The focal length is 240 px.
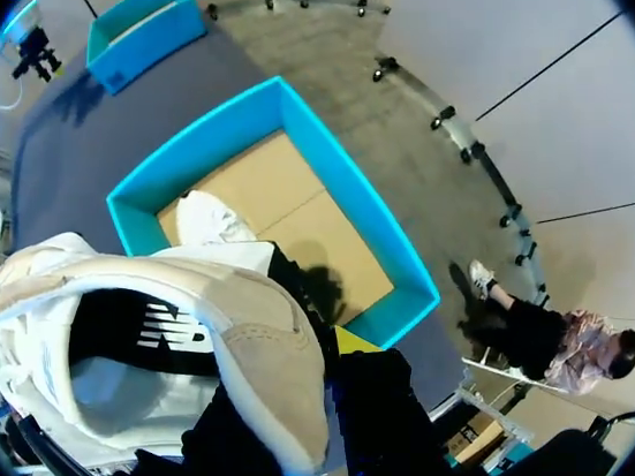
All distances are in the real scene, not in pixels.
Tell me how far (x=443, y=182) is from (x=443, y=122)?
45.4cm

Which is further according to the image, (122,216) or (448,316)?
(448,316)

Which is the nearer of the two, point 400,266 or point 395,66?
point 400,266

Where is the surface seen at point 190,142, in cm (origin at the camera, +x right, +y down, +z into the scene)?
(-17.5, -13.2, 28.4)

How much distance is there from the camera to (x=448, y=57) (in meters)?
0.931

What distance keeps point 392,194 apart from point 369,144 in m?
0.307

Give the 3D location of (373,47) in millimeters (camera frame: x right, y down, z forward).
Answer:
(419, -1403, 1350)

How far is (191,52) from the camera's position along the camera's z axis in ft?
1.358

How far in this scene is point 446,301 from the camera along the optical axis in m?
1.242

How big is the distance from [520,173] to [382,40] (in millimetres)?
1235

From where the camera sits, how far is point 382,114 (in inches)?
50.90

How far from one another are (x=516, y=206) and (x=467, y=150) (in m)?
0.542

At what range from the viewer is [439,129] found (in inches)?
52.67

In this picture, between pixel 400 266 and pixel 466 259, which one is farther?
pixel 466 259

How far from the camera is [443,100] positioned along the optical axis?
127.5 cm

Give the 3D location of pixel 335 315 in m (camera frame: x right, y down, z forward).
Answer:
(0.031, 0.131, 0.397)

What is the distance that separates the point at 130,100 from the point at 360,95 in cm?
127.3

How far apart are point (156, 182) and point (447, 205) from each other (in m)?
1.423

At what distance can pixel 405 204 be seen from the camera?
1258mm

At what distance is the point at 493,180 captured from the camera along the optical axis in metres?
1.362

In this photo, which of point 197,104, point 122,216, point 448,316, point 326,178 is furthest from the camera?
point 448,316

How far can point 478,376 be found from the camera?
4.084 feet

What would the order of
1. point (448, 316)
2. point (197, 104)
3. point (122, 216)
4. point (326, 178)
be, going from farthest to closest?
point (448, 316) → point (197, 104) → point (326, 178) → point (122, 216)
